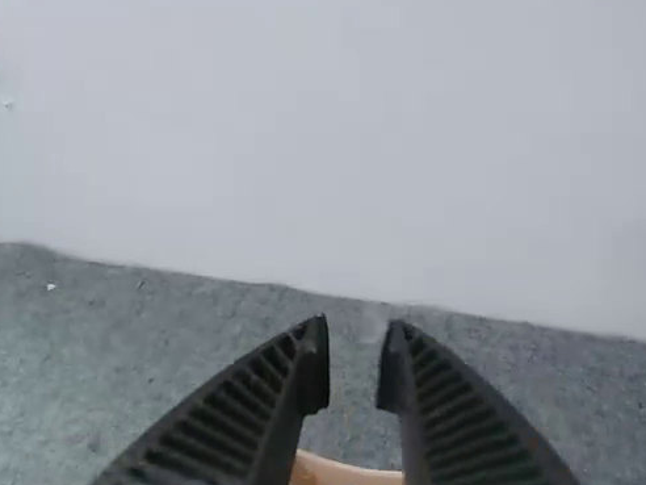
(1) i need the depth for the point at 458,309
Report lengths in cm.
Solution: 51.8 cm.
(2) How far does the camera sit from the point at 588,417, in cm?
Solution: 40.5 cm.
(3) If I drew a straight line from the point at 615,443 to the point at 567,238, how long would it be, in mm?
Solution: 143 mm.
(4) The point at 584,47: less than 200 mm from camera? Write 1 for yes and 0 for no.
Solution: 0
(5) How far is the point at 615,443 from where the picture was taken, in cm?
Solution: 38.7 cm.
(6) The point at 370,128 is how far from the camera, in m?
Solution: 0.431 m.
